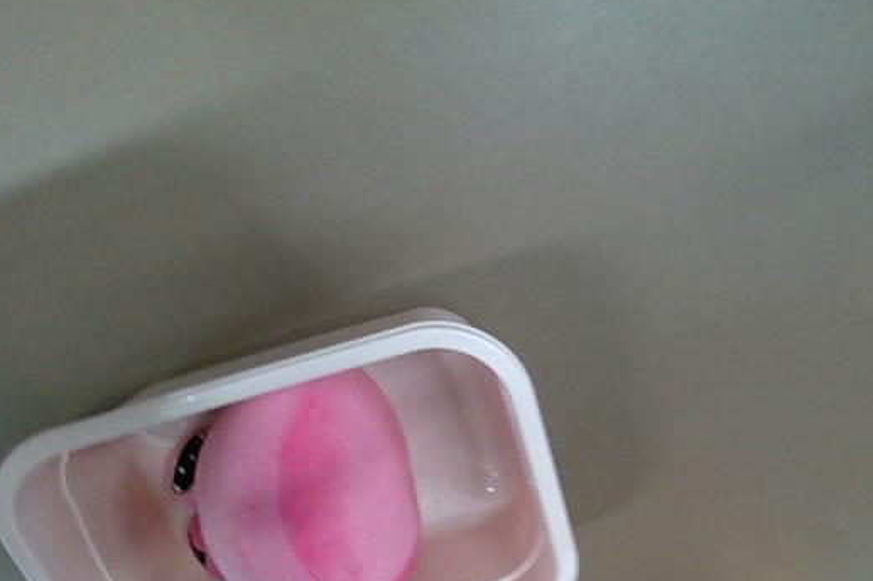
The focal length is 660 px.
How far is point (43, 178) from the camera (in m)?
0.447
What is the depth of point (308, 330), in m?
0.502
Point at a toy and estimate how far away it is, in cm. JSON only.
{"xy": [304, 500], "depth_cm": 39.6}
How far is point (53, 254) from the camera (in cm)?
46.4
